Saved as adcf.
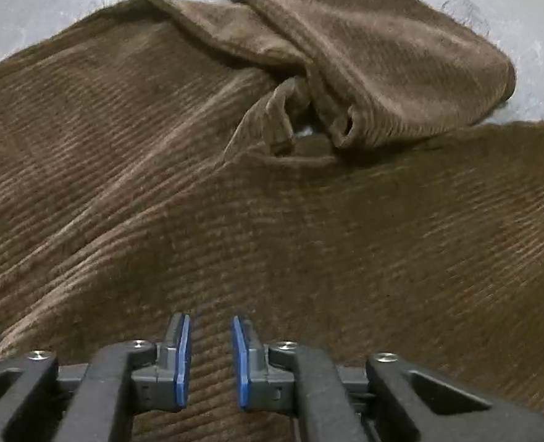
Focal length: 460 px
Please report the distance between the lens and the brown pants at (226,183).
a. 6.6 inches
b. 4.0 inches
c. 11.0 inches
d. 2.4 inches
c
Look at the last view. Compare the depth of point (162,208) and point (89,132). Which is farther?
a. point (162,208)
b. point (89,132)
b
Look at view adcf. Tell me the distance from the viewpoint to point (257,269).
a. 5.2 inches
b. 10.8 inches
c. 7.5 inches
b
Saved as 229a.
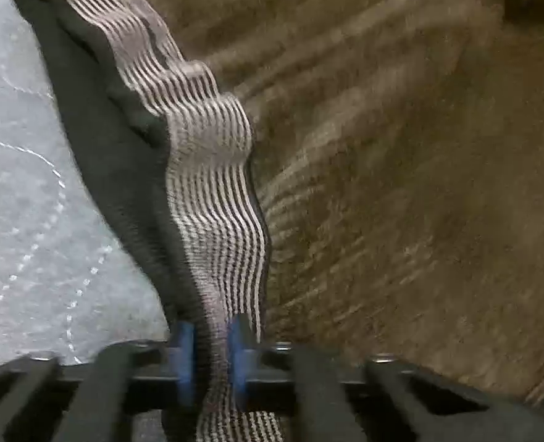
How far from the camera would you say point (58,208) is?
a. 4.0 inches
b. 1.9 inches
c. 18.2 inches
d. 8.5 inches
d
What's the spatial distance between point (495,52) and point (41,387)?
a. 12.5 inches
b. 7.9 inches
a
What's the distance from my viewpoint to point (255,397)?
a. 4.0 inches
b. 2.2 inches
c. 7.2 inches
a
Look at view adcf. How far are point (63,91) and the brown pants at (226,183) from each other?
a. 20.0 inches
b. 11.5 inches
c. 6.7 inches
c
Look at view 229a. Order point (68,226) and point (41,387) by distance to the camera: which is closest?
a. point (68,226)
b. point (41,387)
b
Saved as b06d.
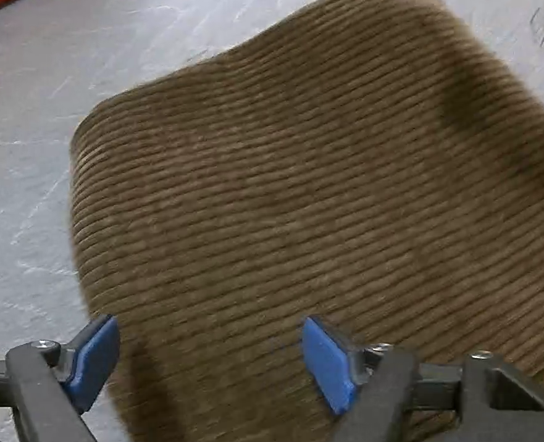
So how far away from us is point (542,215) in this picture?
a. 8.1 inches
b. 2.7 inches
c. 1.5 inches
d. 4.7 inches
a
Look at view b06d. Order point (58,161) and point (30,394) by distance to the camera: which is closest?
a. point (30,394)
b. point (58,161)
a
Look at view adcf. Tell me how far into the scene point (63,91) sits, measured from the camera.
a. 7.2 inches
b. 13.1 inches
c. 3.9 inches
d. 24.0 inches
b
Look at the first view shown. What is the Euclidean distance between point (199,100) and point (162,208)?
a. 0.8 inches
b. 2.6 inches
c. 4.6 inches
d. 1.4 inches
c
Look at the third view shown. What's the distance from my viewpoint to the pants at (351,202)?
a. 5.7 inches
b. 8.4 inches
b
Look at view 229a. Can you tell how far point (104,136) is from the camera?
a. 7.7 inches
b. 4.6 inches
a
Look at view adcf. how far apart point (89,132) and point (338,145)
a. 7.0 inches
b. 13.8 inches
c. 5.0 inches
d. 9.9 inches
a
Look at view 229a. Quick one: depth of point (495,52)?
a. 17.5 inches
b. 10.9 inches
b
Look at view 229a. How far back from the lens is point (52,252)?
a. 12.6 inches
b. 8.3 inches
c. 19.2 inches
b
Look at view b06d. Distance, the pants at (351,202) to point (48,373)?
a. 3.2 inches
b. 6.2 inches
b
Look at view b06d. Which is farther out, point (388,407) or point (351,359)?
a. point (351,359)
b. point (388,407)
a
